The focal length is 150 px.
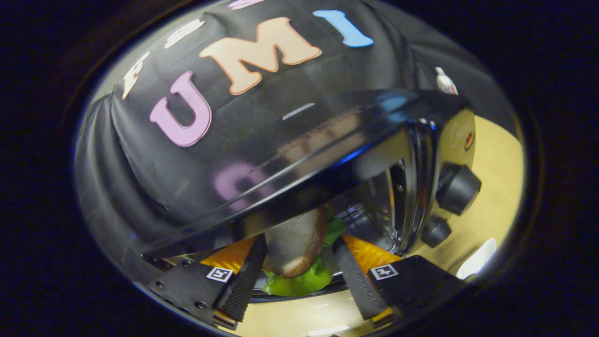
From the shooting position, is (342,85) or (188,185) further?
(188,185)

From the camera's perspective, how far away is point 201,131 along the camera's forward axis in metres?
0.470

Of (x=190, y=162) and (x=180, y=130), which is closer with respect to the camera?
(x=180, y=130)

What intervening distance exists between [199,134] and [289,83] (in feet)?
1.304

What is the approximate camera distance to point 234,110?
456 millimetres

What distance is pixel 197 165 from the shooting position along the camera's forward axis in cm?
53.7

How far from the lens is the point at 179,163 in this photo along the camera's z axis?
0.512 metres

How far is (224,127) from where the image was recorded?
48.1 centimetres

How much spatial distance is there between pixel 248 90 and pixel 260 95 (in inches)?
2.02

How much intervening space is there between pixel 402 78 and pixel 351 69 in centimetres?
27.5

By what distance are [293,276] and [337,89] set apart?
59.9 cm

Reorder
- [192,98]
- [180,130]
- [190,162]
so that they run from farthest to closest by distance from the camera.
1. [190,162]
2. [180,130]
3. [192,98]

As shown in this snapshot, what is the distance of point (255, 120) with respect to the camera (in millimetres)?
492

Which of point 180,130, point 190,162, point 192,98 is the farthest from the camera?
point 190,162

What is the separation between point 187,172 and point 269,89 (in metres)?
0.521

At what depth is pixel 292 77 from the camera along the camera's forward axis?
425 millimetres

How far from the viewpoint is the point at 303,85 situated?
0.446 m

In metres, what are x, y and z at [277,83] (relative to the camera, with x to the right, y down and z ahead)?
(-0.087, -0.355, 0.429)

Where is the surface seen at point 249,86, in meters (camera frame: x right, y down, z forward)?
(-0.184, -0.344, 0.415)

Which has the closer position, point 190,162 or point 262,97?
point 262,97

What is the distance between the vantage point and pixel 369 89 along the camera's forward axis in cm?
47.8

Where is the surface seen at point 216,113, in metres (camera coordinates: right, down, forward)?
(-0.310, -0.250, 0.448)

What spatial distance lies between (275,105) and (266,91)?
0.069 meters
